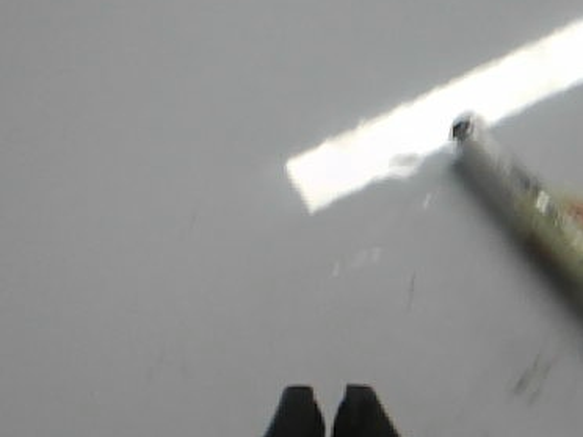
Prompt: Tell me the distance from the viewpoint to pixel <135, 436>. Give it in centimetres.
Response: 29.8

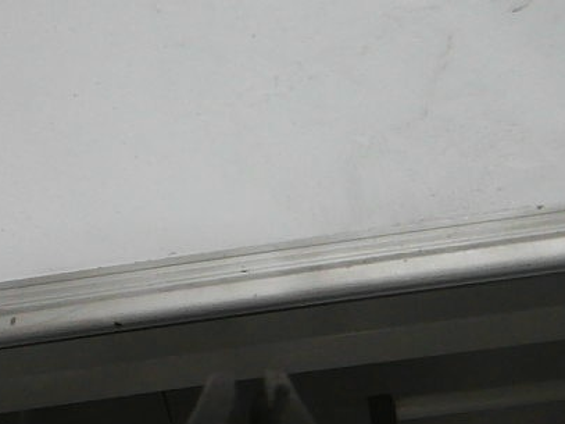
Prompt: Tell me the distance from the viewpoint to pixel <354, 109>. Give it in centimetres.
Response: 22.3

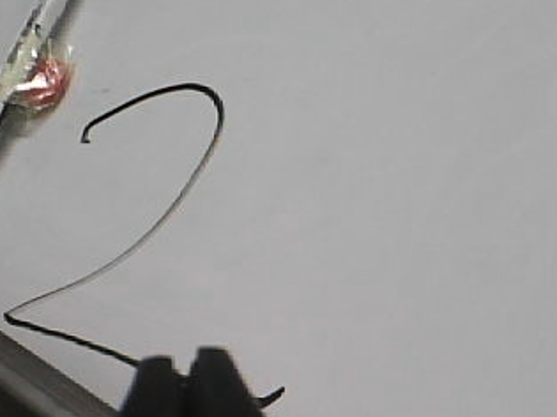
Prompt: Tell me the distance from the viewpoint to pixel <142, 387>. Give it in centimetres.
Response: 10.0

